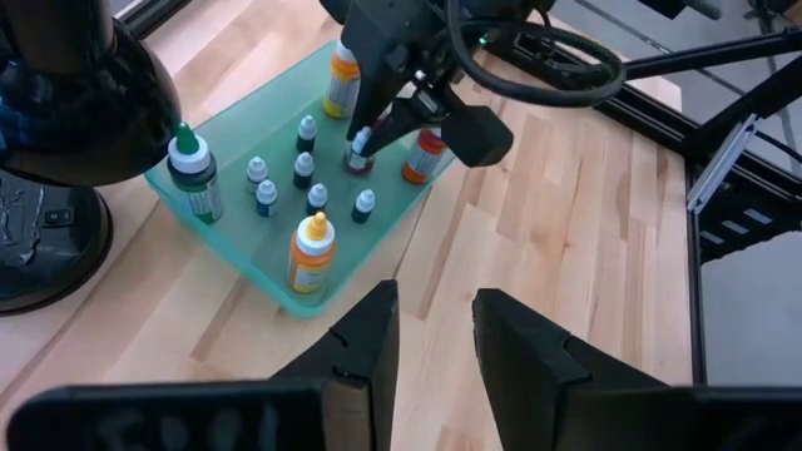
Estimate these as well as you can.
Imagine a barrier running down the left edge of the frame. Which would be nearer to it sideways, the yellow cap at x=316, y=229 or the green cap at x=188, y=145?
The green cap.

Turning the picture a quarter turn counterclockwise, is the yellow cap at x=316, y=229 then above or below the green cap at x=188, y=145?
Above.

If you slide a card upward over the picture from the bottom, which of the yellow cap at x=316, y=229 or the green cap at x=188, y=145 disappears later?
The green cap.

